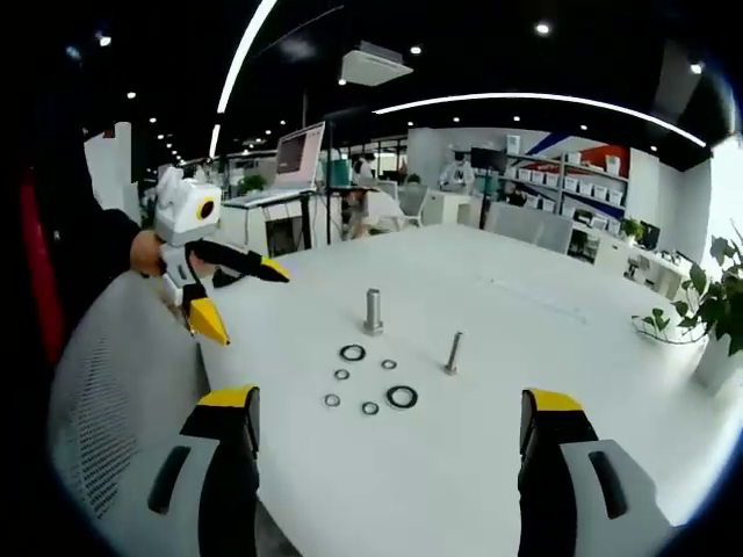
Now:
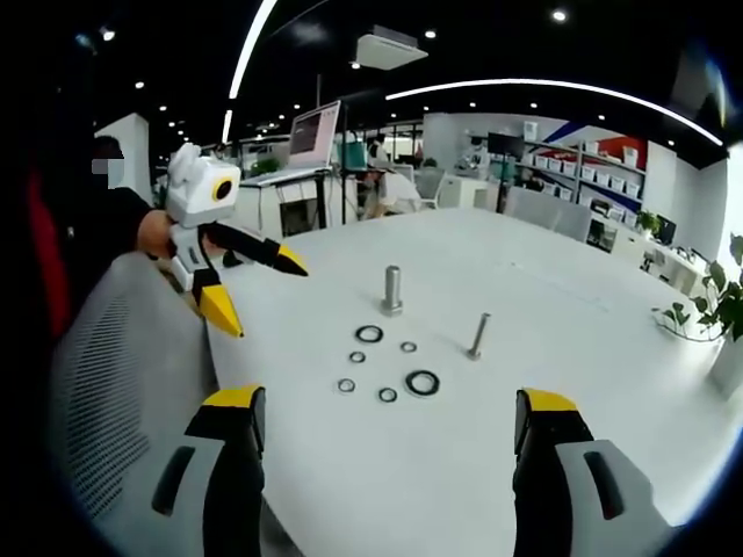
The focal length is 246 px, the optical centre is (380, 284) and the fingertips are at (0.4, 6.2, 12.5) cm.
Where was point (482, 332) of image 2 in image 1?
[456, 349]
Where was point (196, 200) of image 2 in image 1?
[182, 220]
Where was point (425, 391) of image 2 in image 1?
[404, 404]
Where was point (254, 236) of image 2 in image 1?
[238, 249]
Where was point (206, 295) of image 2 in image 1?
[194, 307]
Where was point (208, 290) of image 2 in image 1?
[196, 303]
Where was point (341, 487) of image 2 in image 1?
[329, 495]
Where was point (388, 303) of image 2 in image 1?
[369, 324]
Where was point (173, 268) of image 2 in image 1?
[164, 285]
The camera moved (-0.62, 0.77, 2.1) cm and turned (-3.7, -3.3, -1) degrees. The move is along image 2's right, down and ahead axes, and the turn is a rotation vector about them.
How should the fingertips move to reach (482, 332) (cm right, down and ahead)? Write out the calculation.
In image 1: (456, 349)
Lens distortion: too large to triangulate
Depth ≈ 24.4 cm
Right of the camera ≈ 10.9 cm
Down from the camera ≈ 5.2 cm
From the fingertips = (right, down, depth) − fingertips = (10.9, 5.2, 24.4) − (0.4, 6.2, 12.5) = (10.5, -1.0, 11.9) cm
Between the fingers? no
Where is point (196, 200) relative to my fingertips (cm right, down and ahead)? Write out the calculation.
In image 1: (182, 220)
Lens distortion: too large to triangulate
Depth ≈ 17.4 cm
Right of the camera ≈ -17.2 cm
Down from the camera ≈ -7.9 cm
From the fingertips = (right, down, depth) − fingertips = (-17.2, -7.9, 17.4) − (0.4, 6.2, 12.5) = (-17.6, -14.1, 4.9) cm
Between the fingers? no
